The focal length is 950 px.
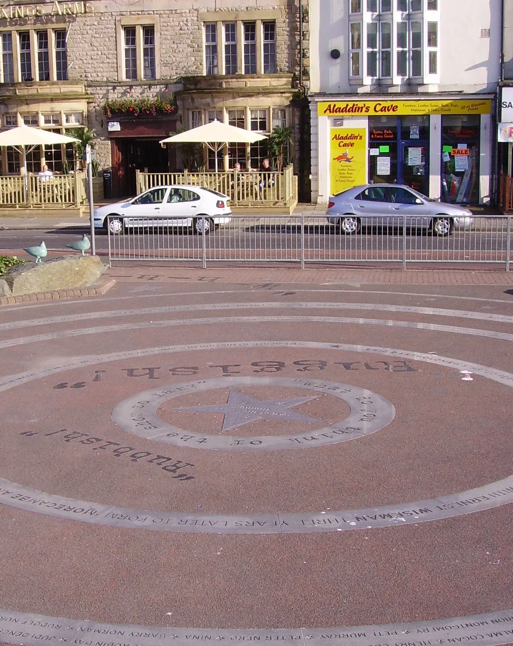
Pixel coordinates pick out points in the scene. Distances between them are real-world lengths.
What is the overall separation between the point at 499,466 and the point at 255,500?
2.15 metres

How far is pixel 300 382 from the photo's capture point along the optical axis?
1082cm

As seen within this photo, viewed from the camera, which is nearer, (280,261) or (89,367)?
(89,367)

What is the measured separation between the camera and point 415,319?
1446 cm

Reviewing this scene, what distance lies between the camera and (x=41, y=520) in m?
7.00

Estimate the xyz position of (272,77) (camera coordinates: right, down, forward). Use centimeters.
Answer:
(60, -928, 3593)

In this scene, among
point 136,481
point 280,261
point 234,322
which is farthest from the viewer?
point 280,261

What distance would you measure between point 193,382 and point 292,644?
573cm

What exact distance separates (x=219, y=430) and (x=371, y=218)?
1744 cm

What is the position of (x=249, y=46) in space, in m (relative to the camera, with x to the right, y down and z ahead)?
(-0.28, -10.76, 36.82)

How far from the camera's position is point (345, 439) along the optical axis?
8839 millimetres

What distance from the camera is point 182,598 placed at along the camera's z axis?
19.2ft

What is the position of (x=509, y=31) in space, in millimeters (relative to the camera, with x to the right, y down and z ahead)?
(9218, -10630, 35055)

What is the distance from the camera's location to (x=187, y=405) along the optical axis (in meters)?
10.00

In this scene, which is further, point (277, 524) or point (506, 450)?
point (506, 450)

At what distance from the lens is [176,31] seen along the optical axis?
1454 inches

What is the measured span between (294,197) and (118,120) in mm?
8024

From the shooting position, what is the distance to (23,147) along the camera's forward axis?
117 ft

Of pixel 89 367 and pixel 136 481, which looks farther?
pixel 89 367

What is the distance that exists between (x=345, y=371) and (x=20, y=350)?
4.41m

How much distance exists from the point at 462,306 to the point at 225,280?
505 centimetres

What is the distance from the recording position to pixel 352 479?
782 centimetres

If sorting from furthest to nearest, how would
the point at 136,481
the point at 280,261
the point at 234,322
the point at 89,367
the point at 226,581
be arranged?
the point at 280,261, the point at 234,322, the point at 89,367, the point at 136,481, the point at 226,581
